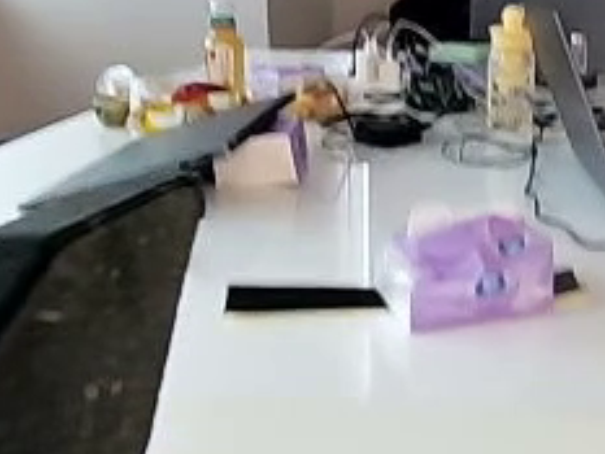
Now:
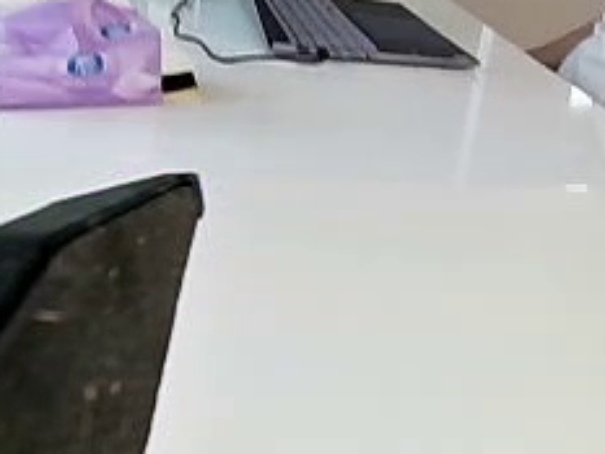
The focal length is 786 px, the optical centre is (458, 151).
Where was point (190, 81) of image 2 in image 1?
[573, 281]
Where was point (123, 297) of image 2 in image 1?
on the gripper
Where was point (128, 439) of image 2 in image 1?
on the gripper
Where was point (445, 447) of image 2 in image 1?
out of view
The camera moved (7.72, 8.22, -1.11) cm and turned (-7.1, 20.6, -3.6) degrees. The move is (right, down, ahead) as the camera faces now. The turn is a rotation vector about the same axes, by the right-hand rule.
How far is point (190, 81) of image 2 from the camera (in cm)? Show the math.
Match in image 1: (573, 281)
Lens distortion: small
With the camera's turn undone = (573, 281) rotated by (7.1, -20.6, 3.6) degrees = (282, 181)
Parallax in y = 181 - 81 = 100 px
Pixels from centre = 181 - 151 = 30 px
Depth = (focal length * move down - pixels from centre * move ahead) / parallax = (786 * 8.22 - 30 * (-1.11)) / 100 = (6460.92 - (-33.3)) / 100 = 6494.22 / 100 = 64.9 cm
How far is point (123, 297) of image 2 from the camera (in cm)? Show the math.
Match in image 1: it moves with the camera, so can't triangulate
Depth by eye ~ 8.2 cm
